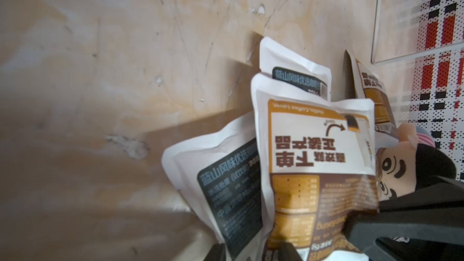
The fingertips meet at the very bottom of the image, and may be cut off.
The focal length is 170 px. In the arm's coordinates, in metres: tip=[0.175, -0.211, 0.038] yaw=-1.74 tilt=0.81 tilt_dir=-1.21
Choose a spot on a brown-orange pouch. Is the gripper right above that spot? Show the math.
Brown-orange pouch: pixel (309, 161)
Where the gripper would land: (251, 252)
Error right in the image ≈ 0.028 m
Error up in the image ≈ 0.046 m
Image right, in the arm's axes = (cos(yaw), sin(yaw)) = (cos(-1.74), sin(-1.74)) = (-0.168, -0.986)
Image up, in the arm's axes = (-sin(yaw), cos(yaw)) = (0.986, -0.168)
Move = error right × image right + error up × image up = 0.028 × (-0.168, -0.986) + 0.046 × (0.986, -0.168) = (0.041, -0.035) m
Goal = tip + move = (0.175, -0.211) + (0.041, -0.035) = (0.216, -0.246) m
Length of the move = √(0.041² + (-0.035)²) = 0.054 m
Lined up (within 0.02 m)? 0.054 ≥ 0.02, so no
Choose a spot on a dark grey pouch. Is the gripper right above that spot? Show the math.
Dark grey pouch: pixel (228, 193)
Where the gripper would land: (251, 252)
Error right in the image ≈ -0.005 m
Error up in the image ≈ 0.029 m
Image right, in the arm's axes = (cos(yaw), sin(yaw)) = (cos(-1.74), sin(-1.74)) = (-0.168, -0.986)
Image up, in the arm's axes = (-sin(yaw), cos(yaw)) = (0.986, -0.168)
Move = error right × image right + error up × image up = -0.005 × (-0.168, -0.986) + 0.029 × (0.986, -0.168) = (0.029, 0.000) m
Goal = tip + move = (0.175, -0.211) + (0.029, 0.000) = (0.204, -0.211) m
Length of the move = √(0.029² + 0.000²) = 0.029 m
Lined up (within 0.02 m)? 0.029 ≥ 0.02, so no
